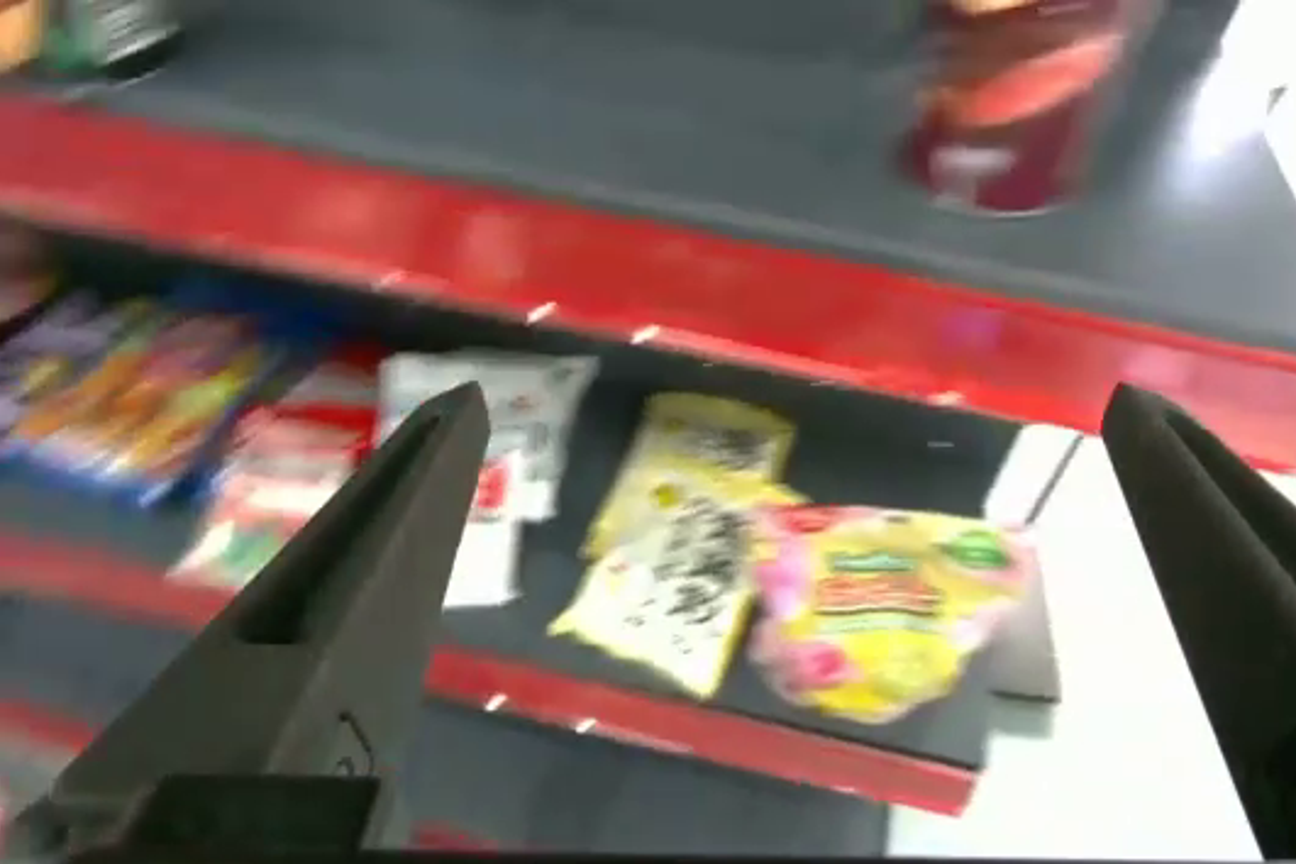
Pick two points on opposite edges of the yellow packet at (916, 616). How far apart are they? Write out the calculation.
True size ≈ 15.5 cm
Opposite edges: (764, 610), (999, 620)
Size in the image = √((999 - 764)² + (620 - 610)²) = 235 px
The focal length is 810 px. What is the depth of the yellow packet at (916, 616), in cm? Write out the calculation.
Depth = focal length · true size / size in the image = 810 · 15.5 / 235 = 53.4 cm
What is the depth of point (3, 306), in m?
0.78
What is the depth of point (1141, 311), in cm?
26.8
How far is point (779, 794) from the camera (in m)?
0.94
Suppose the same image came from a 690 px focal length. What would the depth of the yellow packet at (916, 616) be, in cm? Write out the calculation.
Depth = focal length · true size / size in the image = 690 · 15.5 / 235 = 45.5 cm
